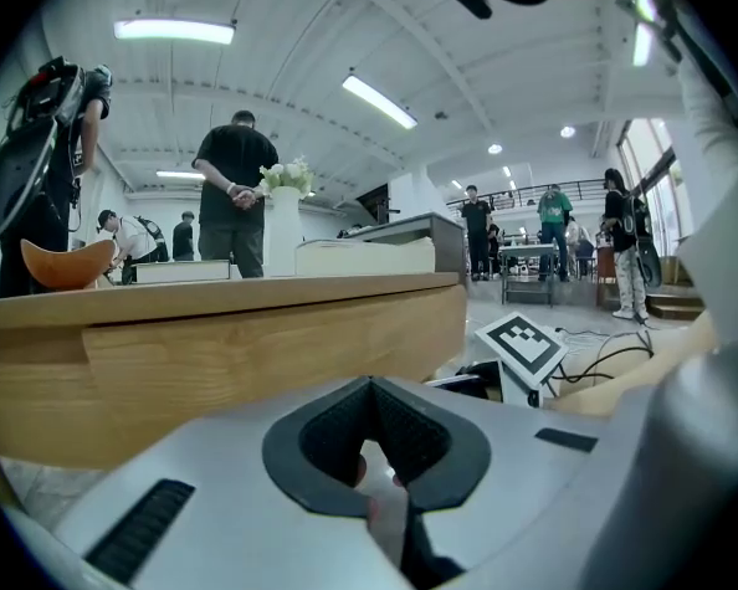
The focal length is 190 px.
(1) Need depth of the spot at (429, 169) from the camera. Answer in feet. Number only.
Solution: 10.9
(2) Find the distance between the spot at (503, 143) and the camera. Answer in feet. Number only.
Solution: 7.4
(3) In this image, is the spot at (308, 268) over 0.4 ft away from the camera? Answer yes or no.
Solution: yes
(4) Checking: how far is the spot at (462, 247) from my camera right now, in feet? Number only.
Solution: 3.7
(5) Camera distance of the spot at (354, 169), in feet? Number only.
Solution: 12.3
(6) Can you see whether the spot at (352, 217) or the spot at (346, 299) is farther from the camera?
Solution: spot at (352, 217)
(7) Kindly provide the distance between the spot at (429, 169) and the spot at (346, 299). Answer in feet. Number only.
Solution: 14.1
